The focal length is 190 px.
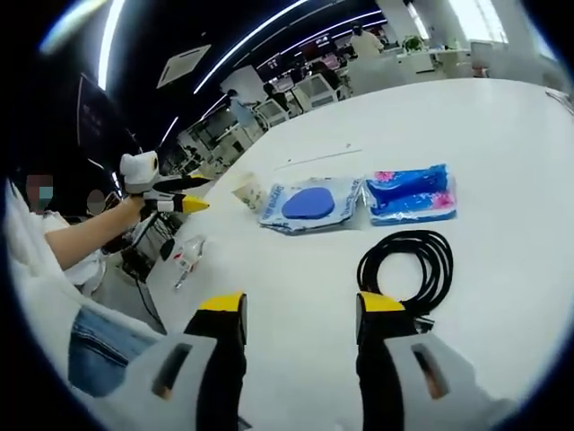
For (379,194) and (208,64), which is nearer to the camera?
(379,194)

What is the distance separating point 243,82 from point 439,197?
593.4 centimetres

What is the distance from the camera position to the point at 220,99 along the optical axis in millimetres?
4521

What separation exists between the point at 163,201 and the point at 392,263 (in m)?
0.368

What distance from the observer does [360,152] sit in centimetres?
40.8

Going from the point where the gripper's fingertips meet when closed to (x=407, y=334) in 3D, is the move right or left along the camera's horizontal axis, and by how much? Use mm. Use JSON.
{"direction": "right", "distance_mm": 33}

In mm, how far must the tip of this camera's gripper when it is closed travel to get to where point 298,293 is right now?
124

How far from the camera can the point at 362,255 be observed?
0.228 metres

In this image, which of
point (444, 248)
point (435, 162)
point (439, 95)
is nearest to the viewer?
point (444, 248)

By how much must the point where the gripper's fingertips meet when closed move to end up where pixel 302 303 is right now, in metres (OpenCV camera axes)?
(-0.004, 0.065, 0.094)

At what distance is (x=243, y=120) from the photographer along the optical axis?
11.135ft

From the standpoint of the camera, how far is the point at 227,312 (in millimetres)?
76

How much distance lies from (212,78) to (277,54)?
2.793 meters

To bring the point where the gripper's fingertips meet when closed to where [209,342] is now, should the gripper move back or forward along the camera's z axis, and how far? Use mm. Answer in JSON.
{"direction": "back", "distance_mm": 76}

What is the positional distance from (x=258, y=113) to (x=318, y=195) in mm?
3305

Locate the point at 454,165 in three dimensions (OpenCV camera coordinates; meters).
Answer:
(0.268, -0.075, 0.233)

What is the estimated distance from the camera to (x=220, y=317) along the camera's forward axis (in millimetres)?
71

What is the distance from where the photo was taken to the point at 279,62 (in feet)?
8.863

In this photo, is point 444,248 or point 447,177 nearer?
point 444,248

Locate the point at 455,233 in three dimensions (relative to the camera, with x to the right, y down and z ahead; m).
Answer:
(0.195, 0.029, 0.171)

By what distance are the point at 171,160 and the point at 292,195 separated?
5402 mm

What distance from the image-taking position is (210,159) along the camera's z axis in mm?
4555

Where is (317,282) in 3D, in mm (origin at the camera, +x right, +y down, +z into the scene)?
(26, 96, 235)

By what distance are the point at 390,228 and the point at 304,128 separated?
0.668 m

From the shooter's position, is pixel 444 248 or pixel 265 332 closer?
pixel 444 248

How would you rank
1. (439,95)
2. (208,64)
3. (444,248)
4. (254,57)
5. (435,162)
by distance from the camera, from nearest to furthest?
(444,248)
(435,162)
(439,95)
(208,64)
(254,57)

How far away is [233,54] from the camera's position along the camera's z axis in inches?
133.43
